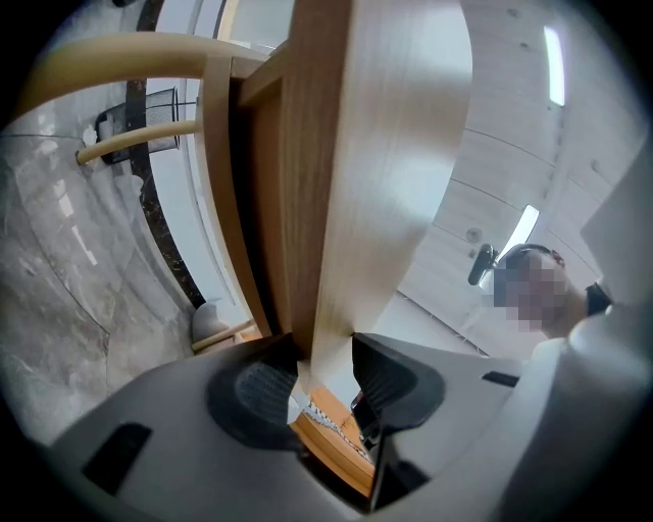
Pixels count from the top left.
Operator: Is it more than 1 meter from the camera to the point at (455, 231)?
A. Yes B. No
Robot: A.
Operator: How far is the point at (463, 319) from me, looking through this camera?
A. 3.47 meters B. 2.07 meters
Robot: B.
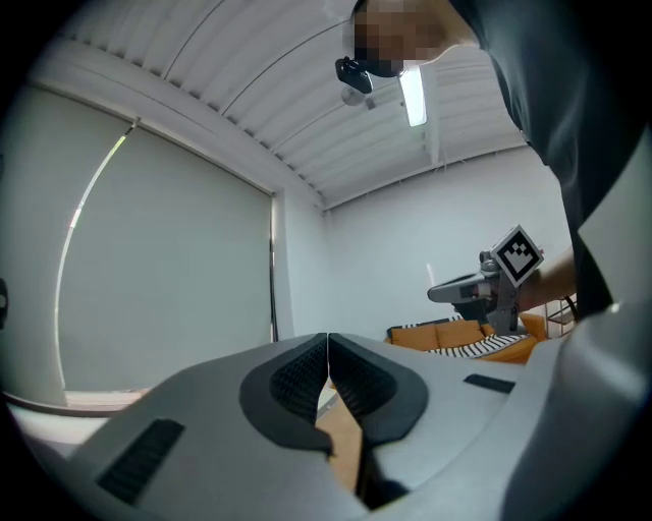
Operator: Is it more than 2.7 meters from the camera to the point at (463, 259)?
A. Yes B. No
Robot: B.
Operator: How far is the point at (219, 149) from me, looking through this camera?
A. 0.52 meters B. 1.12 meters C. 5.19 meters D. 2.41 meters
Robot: B.
